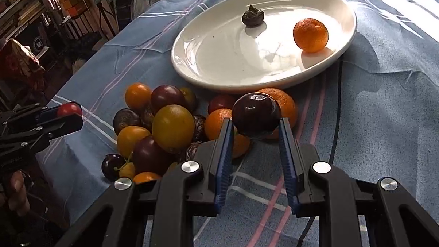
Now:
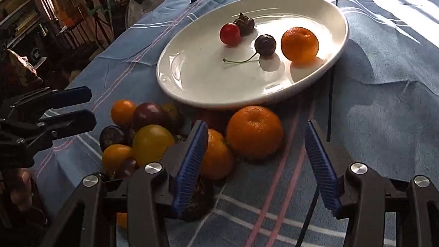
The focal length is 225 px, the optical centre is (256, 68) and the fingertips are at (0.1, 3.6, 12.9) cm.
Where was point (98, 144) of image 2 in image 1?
[111, 127]
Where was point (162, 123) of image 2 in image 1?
[180, 103]
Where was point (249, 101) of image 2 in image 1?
[264, 84]
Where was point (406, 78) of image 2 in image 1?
[409, 69]
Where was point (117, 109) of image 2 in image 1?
[132, 92]
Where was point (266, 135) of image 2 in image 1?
[281, 115]
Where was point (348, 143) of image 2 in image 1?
[356, 124]
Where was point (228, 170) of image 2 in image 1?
[244, 150]
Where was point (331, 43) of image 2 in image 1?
[340, 34]
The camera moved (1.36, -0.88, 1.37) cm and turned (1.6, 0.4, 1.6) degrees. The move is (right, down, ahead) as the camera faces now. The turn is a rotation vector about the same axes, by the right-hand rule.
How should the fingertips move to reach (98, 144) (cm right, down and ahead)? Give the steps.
In image 1: (111, 127)
Lens distortion: too large to triangulate
Estimated depth ≈ 23.6 cm
Right of the camera ≈ -21.4 cm
Down from the camera ≈ 10.3 cm
From the fingertips = (right, down, depth) − fingertips = (-21.4, 10.3, 23.6) − (0.1, 3.6, 12.9) = (-21.5, 6.7, 10.7) cm
Would the fingertips close on that exact spot? no
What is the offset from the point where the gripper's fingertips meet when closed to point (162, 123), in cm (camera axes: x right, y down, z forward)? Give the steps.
In image 1: (180, 103)
Lens distortion: too large to triangulate
Estimated depth ≈ 19.5 cm
Right of the camera ≈ -9.0 cm
Down from the camera ≈ 5.2 cm
From the fingertips = (right, down, depth) − fingertips = (-9.0, 5.2, 19.5) − (0.1, 3.6, 12.9) = (-9.1, 1.6, 6.6) cm
Would the fingertips close on that exact spot? no
